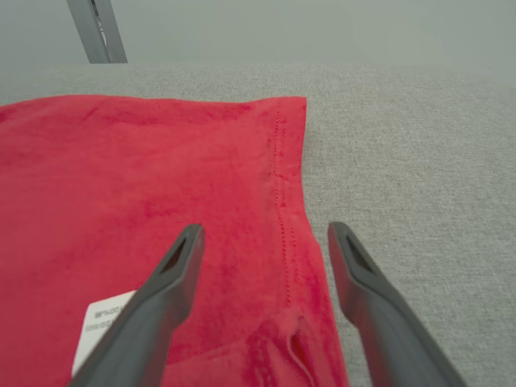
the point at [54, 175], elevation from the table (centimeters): 0.0
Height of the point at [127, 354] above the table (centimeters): 5.3
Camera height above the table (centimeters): 12.1
